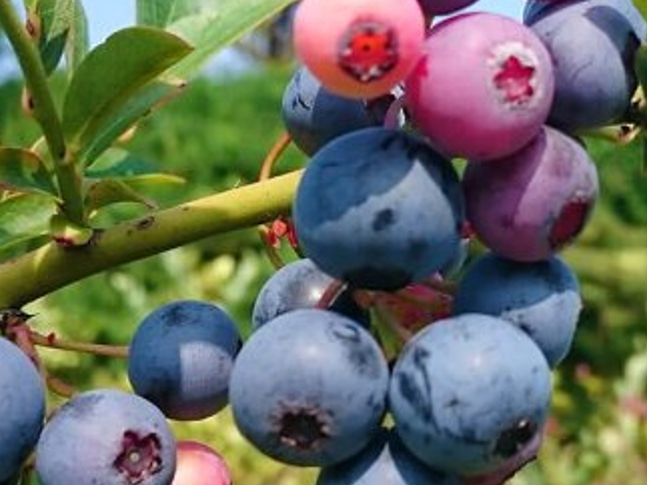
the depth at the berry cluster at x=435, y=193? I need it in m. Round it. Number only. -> 0.20
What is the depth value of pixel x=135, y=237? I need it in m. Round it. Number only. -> 0.21
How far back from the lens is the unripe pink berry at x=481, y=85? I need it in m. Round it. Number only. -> 0.19
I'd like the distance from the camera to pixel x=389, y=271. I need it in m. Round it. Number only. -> 0.20
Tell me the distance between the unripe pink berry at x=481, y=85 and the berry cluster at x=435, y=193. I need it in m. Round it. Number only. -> 0.01
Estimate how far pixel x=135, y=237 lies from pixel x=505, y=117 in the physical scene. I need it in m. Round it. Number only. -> 0.04
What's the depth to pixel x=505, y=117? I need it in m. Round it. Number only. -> 0.19
